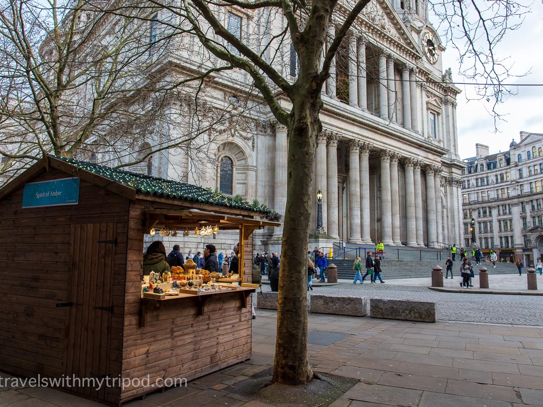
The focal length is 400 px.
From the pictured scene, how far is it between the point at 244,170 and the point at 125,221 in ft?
82.0

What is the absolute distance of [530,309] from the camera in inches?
513

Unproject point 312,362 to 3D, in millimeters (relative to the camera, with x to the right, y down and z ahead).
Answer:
(710, 2742, 6879)

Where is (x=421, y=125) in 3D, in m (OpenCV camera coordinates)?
(17.17, -8.93, 45.55)

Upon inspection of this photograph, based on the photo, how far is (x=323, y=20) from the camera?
6331 mm

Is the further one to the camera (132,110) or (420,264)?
(420,264)

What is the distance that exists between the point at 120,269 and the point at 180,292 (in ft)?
3.64

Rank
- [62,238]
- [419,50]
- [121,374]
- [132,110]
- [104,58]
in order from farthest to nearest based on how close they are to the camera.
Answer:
[419,50], [132,110], [104,58], [62,238], [121,374]

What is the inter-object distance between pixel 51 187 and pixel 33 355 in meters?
2.49

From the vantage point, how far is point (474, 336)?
8.90m

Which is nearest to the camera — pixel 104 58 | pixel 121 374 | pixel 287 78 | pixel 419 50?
pixel 121 374

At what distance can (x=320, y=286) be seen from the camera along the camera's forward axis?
2021 cm

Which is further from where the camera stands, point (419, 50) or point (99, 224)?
point (419, 50)

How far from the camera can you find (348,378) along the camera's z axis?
5.93 m

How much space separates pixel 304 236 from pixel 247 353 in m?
2.75

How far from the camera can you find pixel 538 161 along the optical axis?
7415 cm

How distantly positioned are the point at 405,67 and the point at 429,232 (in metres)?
18.1

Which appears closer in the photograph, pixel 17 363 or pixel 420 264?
pixel 17 363

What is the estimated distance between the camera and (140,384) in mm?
5241

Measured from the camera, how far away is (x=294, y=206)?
593cm

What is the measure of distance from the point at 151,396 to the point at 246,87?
2463 centimetres

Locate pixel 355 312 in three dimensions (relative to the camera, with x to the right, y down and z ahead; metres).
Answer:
(2.48, 3.23, 11.81)

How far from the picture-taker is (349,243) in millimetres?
33735
